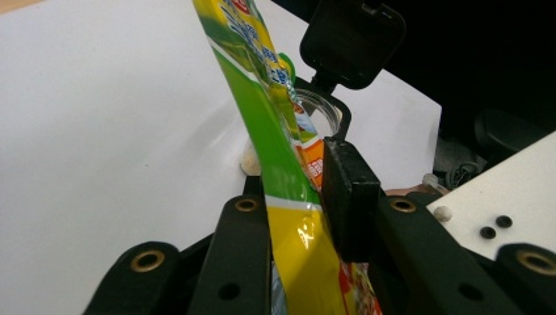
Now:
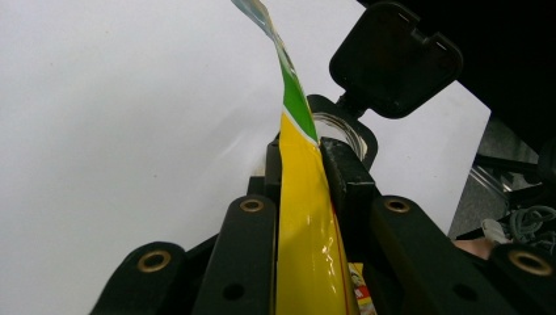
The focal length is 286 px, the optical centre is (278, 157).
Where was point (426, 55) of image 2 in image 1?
[377, 25]
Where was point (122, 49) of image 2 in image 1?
[109, 62]
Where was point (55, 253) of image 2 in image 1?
[47, 240]
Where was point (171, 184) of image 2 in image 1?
[163, 172]
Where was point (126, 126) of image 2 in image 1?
[116, 124]
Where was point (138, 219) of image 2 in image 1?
[132, 205]
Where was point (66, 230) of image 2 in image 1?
[58, 217]
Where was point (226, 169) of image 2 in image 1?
[215, 159]
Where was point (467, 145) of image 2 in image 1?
[427, 133]
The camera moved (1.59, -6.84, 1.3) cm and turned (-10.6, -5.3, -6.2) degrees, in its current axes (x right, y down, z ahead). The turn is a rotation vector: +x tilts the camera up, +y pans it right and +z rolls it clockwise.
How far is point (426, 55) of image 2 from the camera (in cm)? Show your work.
Same point in image 1: (377, 25)
Lens distortion: small
With the camera's turn undone = (377, 25) rotated by (10.6, 5.3, 6.2) degrees = (440, -38)
Disparity in y = -38 − 55 = -93 px
Pixels from centre = -38 − 157 = -195 px
Depth = (focal length × move down − pixels from centre × move ahead) ÷ disparity = (286 × (-6.84) − (-195) × 1.3) ÷ (-93) = (-1956.24 − (-253.5)) ÷ (-93) = -1702.74 ÷ (-93) = 18.3 cm
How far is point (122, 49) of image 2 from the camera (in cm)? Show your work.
Same point in image 1: (109, 62)
Lens distortion: small
With the camera's turn undone = (109, 62) rotated by (10.6, 5.3, 6.2) degrees = (144, -12)
Disparity in y = -12 − 49 = -61 px
Pixels from centre = -12 − 157 = -169 px
Depth = (focal length × move down − pixels from centre × move ahead) ÷ disparity = (286 × (-6.84) − (-169) × 1.3) ÷ (-61) = (-1956.24 − (-219.7)) ÷ (-61) = -1736.54 ÷ (-61) = 28.5 cm
